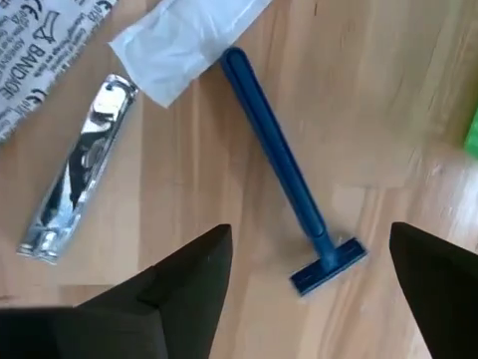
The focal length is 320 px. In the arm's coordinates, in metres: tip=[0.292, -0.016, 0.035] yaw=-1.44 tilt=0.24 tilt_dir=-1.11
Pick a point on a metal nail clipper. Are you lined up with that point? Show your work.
Metal nail clipper: pixel (77, 184)
Spot straight below the gripper: (293, 201)
Error right in the picture: about -0.085 m
Error up in the picture: about 0.011 m
Picture right, in the arm's axes = (cos(yaw), sin(yaw)) = (cos(-1.44), sin(-1.44)) = (0.130, -0.991)
Picture up, in the arm's axes = (-sin(yaw), cos(yaw)) = (0.991, 0.130)
Move = error right * picture right + error up * picture up = -0.085 * (0.130, -0.991) + 0.011 * (0.991, 0.130) = (0.000, 0.086) m
Goal = tip + move = (0.292, -0.016) + (0.000, 0.086) = (0.292, 0.070) m
Length of the move = sqrt(0.000^2 + 0.086^2) = 0.086 m
Lined up (within 0.02 m)? 0.086 >= 0.02, so no
